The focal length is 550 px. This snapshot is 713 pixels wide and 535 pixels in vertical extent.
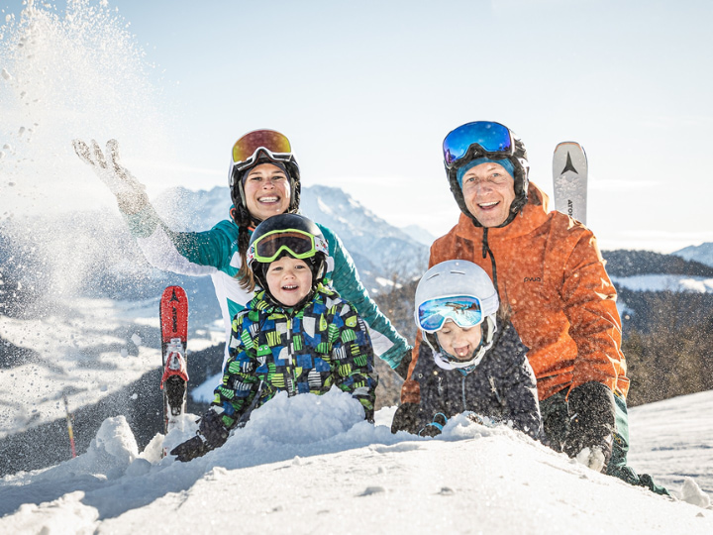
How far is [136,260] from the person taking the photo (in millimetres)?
4535

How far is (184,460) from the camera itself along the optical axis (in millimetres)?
2717

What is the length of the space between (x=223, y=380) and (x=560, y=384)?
2024mm

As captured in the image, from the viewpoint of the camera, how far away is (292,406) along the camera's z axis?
104 inches

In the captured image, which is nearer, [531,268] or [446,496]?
[446,496]

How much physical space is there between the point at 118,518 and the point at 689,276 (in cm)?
7626

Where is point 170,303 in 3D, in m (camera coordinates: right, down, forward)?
(-1.84, 0.36, 5.46)

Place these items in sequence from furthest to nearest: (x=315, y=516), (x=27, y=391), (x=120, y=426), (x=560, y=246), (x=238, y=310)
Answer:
(x=27, y=391) > (x=120, y=426) > (x=238, y=310) > (x=560, y=246) > (x=315, y=516)

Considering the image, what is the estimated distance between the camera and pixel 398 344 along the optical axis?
4.64 meters

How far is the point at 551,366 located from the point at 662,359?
99.8 ft

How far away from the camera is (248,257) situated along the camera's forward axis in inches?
140

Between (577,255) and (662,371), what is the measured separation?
29771 millimetres

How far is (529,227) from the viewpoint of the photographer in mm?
3537

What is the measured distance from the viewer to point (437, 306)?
325 centimetres

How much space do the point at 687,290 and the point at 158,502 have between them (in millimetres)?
54456

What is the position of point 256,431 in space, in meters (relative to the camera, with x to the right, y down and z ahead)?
(-0.45, 0.75, 2.52)

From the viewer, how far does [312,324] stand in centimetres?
335

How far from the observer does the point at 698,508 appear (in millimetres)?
2295

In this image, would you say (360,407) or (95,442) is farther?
(95,442)

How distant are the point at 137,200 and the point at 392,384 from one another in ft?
88.5

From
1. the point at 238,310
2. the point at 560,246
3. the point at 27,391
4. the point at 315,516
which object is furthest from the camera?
the point at 27,391

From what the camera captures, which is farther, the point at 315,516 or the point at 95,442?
the point at 95,442

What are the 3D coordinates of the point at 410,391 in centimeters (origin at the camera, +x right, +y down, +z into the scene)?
(34, 77, 343)
